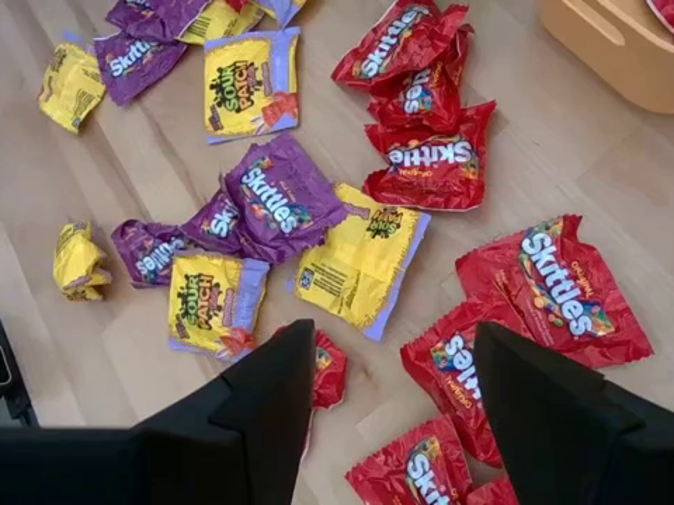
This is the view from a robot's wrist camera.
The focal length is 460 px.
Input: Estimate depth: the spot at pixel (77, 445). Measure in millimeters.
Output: 35 mm
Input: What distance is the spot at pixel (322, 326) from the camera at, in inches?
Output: 11.5 in
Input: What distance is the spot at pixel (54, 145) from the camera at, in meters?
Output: 0.429 m
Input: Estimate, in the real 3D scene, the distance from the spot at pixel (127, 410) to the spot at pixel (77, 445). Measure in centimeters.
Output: 35.4 cm
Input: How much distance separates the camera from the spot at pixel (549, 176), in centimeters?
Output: 25.1 cm
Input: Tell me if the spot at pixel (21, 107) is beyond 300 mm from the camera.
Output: Yep
